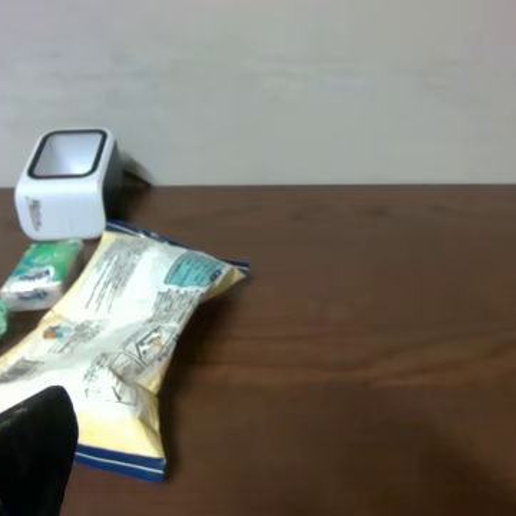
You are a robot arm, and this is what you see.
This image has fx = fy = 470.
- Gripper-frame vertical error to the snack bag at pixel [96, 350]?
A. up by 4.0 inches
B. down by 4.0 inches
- B
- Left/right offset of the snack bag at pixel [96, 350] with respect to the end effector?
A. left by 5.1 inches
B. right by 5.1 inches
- A
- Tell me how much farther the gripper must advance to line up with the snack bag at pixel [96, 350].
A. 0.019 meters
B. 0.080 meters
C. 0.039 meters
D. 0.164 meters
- D
